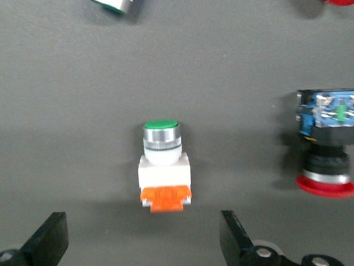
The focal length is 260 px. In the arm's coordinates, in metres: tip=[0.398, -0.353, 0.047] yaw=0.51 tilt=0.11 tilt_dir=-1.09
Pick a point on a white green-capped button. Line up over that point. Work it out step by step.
White green-capped button: pixel (163, 166)
Where the gripper would land: (146, 209)
Error right in the image ≈ 0.013 m
Error up in the image ≈ 0.032 m
Image right, in the arm's axes = (cos(yaw), sin(yaw)) = (cos(0.51), sin(0.51)) = (0.873, 0.488)
Image up, in the arm's axes = (-sin(yaw), cos(yaw)) = (-0.488, 0.873)
Move = error right * image right + error up * image up = 0.013 * (0.873, 0.488) + 0.032 * (-0.488, 0.873) = (-0.004, 0.034) m
Goal = tip + move = (0.398, -0.353) + (-0.004, 0.034) = (0.394, -0.319) m
Distance to move = sqrt((-0.004)^2 + 0.034^2) = 0.034 m
Already lined up (within 0.02 m)? 0.034 >= 0.02, so no
